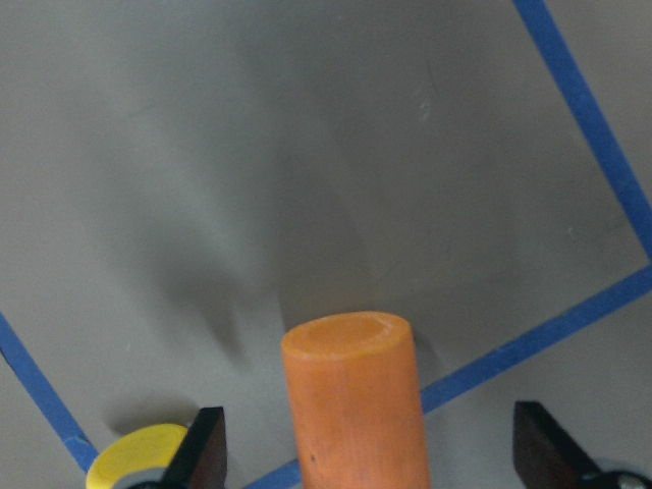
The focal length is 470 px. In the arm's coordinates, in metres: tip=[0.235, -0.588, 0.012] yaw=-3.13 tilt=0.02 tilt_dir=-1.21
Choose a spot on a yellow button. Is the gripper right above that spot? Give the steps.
Yellow button: pixel (148, 448)
Where the gripper would land: (365, 415)
Gap right in the picture ≈ -0.082 m
Gap up in the picture ≈ -0.019 m
Picture right, in the arm's axes = (cos(yaw), sin(yaw)) = (cos(-3.13), sin(-3.13)) = (-1.000, -0.012)
Picture up, in the arm's axes = (-sin(yaw), cos(yaw)) = (0.012, -1.000)
Move = gap right · picture right + gap up · picture up = -0.082 · (-1.000, -0.012) + (-0.019) · (0.012, -1.000) = (0.082, 0.020) m
Goal = tip + move = (0.235, -0.588) + (0.082, 0.020) = (0.317, -0.568) m
Distance to move = √(0.082² + 0.020²) = 0.084 m
Lined up (within 0.02 m)? 0.084 ≥ 0.02, so no
